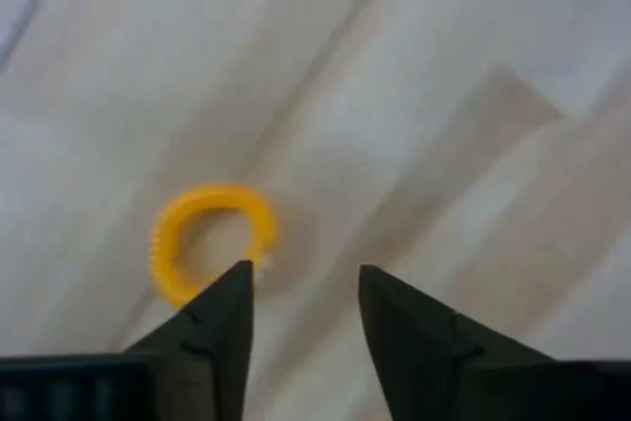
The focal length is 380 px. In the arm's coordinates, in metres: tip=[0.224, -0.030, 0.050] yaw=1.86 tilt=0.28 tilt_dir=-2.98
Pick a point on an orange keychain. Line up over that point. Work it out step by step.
Orange keychain: at (213, 244)
Going straight down, the gripper lands at: (296, 250)
Gap right in the picture ~ -0.036 m
Gap up in the picture ~ 0.002 m
Picture right, in the arm's axes = (cos(yaw), sin(yaw)) = (cos(1.86), sin(1.86)) = (-0.285, 0.958)
Picture up, in the arm's axes = (-sin(yaw), cos(yaw)) = (-0.958, -0.285)
Move = gap right * picture right + gap up * picture up = -0.036 * (-0.285, 0.958) + 0.002 * (-0.958, -0.285) = (0.008, -0.035) m
Goal = tip + move = (0.224, -0.030) + (0.008, -0.035) = (0.232, -0.065) m
Distance to move = sqrt(0.008**2 + (-0.035)**2) = 0.036 m
Lined up to begin with (within 0.02 m)? 0.036 >= 0.02, so no
